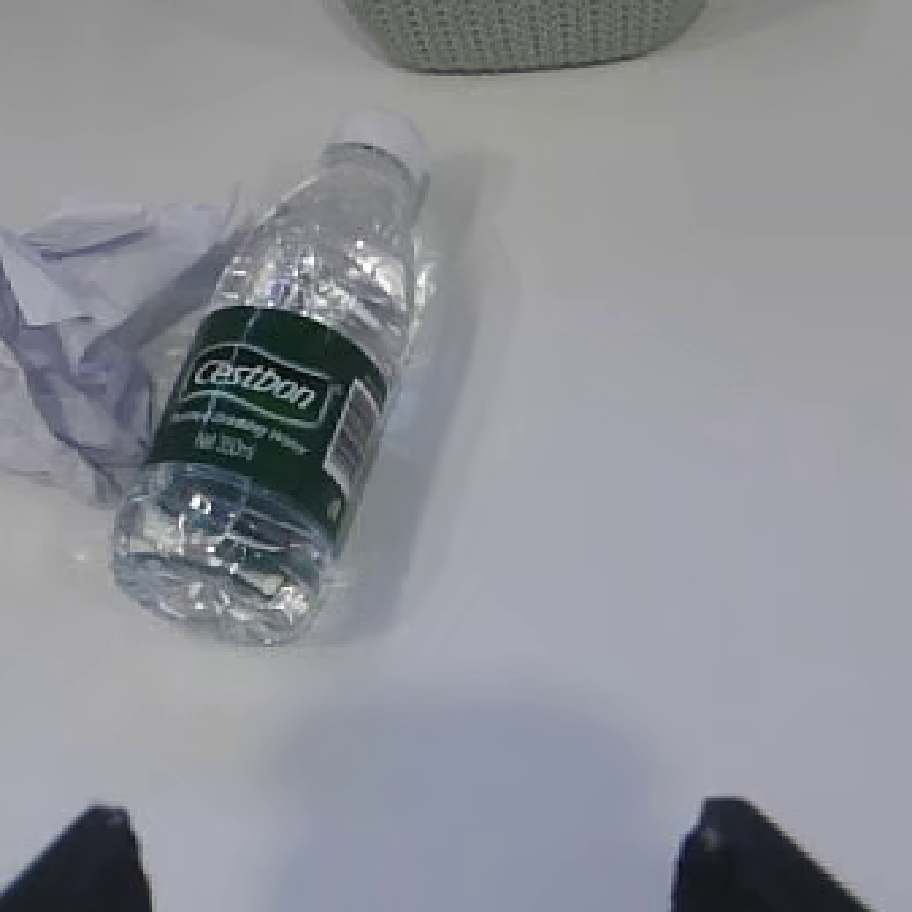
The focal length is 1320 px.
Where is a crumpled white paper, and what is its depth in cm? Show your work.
Pixel: (17, 331)
Opposite edges: (45, 219), (53, 484)
Span in pixels = sqrt((53 - 45)**2 + (484 - 219)**2) = 265 px
Physical span ~ 7.9 cm
Depth = focal length * physical span / span in pixels = 1320 * 7.9 / 265 = 39.4 cm
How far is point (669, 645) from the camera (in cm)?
36.9
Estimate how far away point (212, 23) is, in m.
0.524
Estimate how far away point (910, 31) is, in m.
0.456
